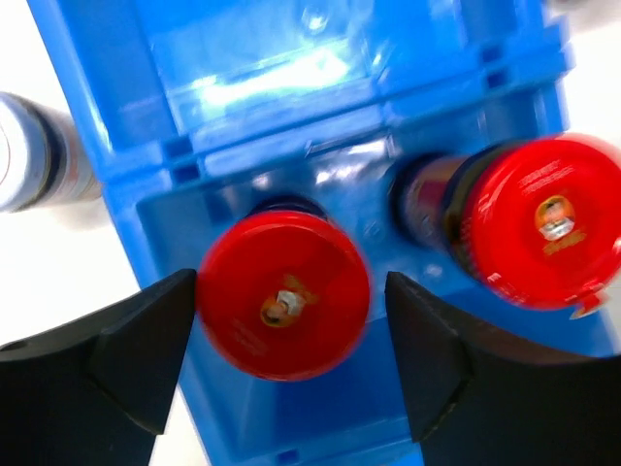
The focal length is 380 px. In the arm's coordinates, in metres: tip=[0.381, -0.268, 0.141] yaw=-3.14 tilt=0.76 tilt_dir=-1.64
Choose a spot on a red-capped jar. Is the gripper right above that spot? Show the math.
Red-capped jar: at (283, 309)
Where the gripper would land: (289, 279)
Offset right in the image ≈ -0.002 m
Offset up in the image ≈ -0.007 m
Image right, in the arm's axes = (cos(yaw), sin(yaw)) = (cos(-3.14), sin(-3.14)) = (-1.000, -0.002)
Image up, in the arm's axes = (-sin(yaw), cos(yaw)) = (0.002, -1.000)
Move = offset right × image right + offset up × image up = -0.002 × (-1.000, -0.002) + (-0.007) × (0.002, -1.000) = (0.002, 0.007) m
Goal = tip + move = (0.381, -0.268) + (0.002, 0.007) = (0.383, -0.261) m
Distance to move = √(0.002² + 0.007²) = 0.007 m
Lined up (within 0.02 m)? 0.007 < 0.02, so yes
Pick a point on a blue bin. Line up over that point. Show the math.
Blue bin: at (117, 87)
Where the gripper would land: (289, 279)
Offset right in the image ≈ -0.079 m
Offset up in the image ≈ 0.082 m
Image right, in the arm's axes = (cos(yaw), sin(yaw)) = (cos(-3.14), sin(-3.14)) = (-1.000, -0.002)
Image up, in the arm's axes = (-sin(yaw), cos(yaw)) = (0.002, -1.000)
Move = offset right × image right + offset up × image up = -0.079 × (-1.000, -0.002) + 0.082 × (0.002, -1.000) = (0.079, -0.082) m
Goal = tip + move = (0.381, -0.268) + (0.079, -0.082) = (0.460, -0.350) m
Distance to move = √(0.079² + (-0.082)²) = 0.114 m
Lined up already (within 0.02 m)? 0.114 ≥ 0.02, so no
